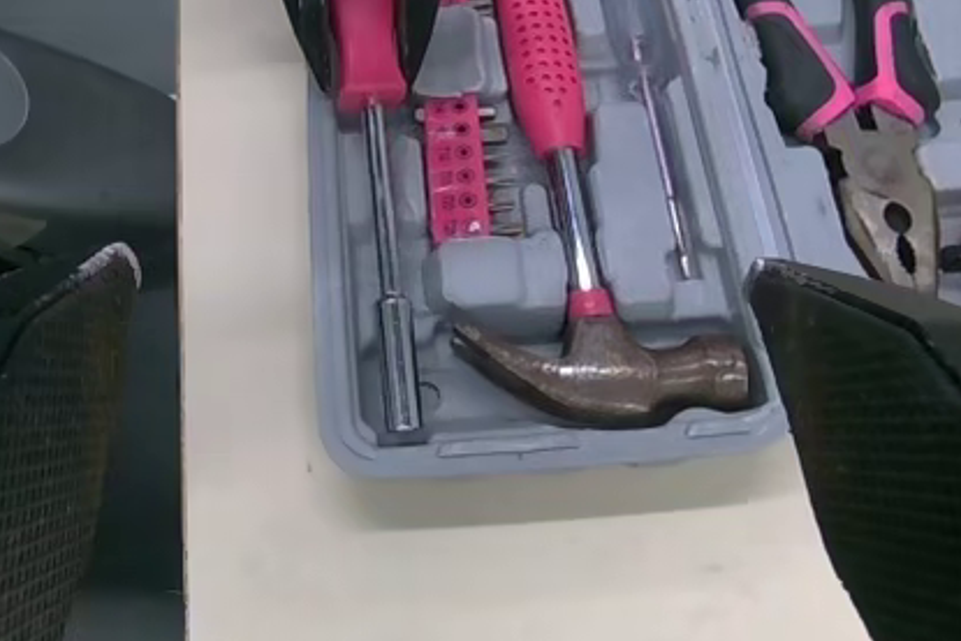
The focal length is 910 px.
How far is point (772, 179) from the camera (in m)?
0.249
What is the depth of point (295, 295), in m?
0.262
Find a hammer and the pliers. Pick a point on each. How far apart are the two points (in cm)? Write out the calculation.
Hammer: pixel (605, 382), depth ≈ 22.6 cm
Pliers: pixel (864, 128), depth ≈ 26.0 cm
Difference in the image plane ≈ 10.7 cm
Depth difference = 26.0 - 22.6 = 3.4 cm
Total distance = √(difference in the image plane² + depth difference²) = √(10.7² + 3.4²) = 11.2 cm
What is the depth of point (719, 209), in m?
0.246
